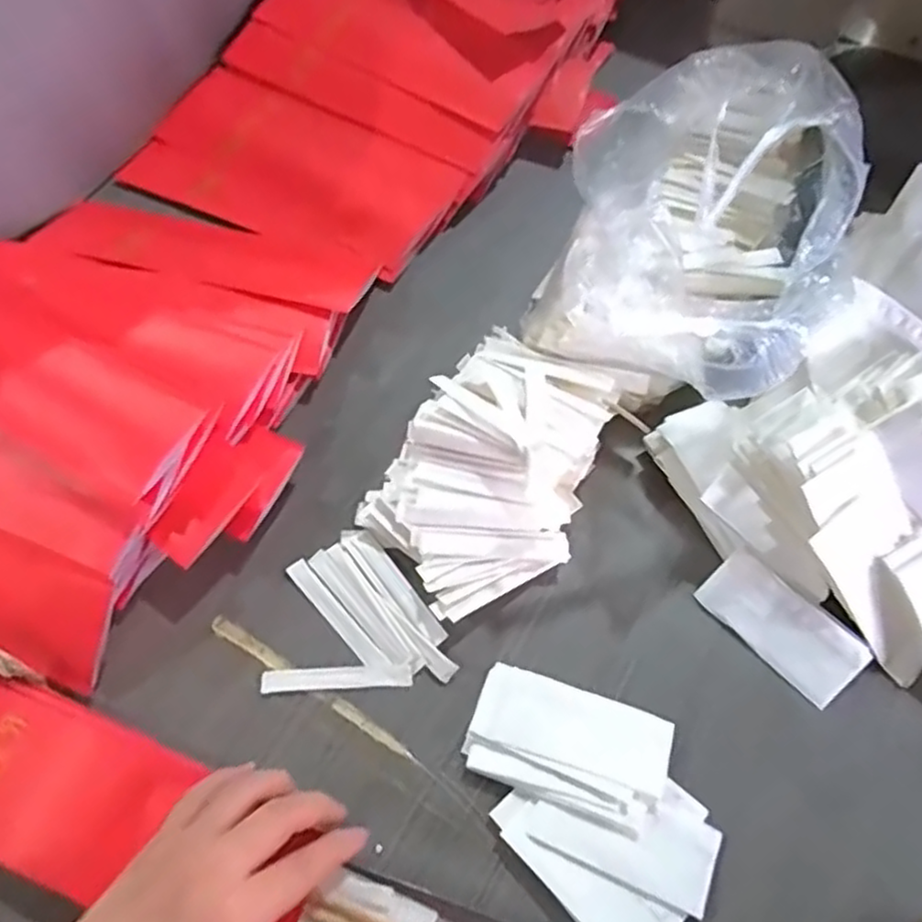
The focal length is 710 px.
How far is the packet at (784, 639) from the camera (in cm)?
43.6
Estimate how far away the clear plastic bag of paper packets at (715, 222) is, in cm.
47.9
